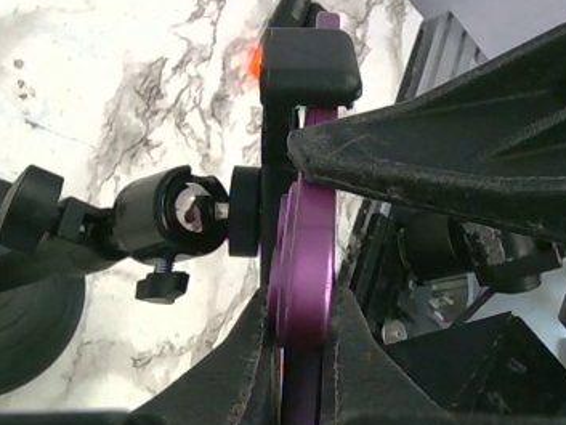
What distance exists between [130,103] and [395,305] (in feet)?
0.90

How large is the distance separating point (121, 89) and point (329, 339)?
34.1 centimetres

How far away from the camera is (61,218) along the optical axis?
0.23 meters

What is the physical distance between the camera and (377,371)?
0.09 metres

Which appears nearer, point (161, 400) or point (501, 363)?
point (161, 400)

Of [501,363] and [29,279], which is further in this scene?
[29,279]

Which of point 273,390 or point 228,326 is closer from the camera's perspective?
point 273,390

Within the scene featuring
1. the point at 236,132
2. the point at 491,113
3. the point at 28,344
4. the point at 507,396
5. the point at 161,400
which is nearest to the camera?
the point at 161,400

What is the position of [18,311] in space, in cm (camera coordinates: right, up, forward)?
(-13.3, -5.0, 32.8)

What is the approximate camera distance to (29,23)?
382 millimetres

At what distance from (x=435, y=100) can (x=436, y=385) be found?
80 mm

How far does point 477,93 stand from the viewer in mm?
134

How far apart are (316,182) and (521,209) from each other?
0.04 metres

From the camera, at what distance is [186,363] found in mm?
401

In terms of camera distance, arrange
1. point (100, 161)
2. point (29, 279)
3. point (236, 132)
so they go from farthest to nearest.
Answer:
point (236, 132) > point (100, 161) > point (29, 279)

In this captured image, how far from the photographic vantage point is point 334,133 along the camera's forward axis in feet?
0.43

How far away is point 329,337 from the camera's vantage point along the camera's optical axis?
10.8 cm

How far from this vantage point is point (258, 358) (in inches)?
3.91

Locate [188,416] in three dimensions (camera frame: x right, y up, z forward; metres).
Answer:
(-0.011, -0.025, 0.077)

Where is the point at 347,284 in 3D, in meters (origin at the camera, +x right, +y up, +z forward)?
(0.054, -0.060, 0.519)

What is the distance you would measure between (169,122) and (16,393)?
7.62 inches

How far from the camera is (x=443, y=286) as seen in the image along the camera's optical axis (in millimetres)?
576
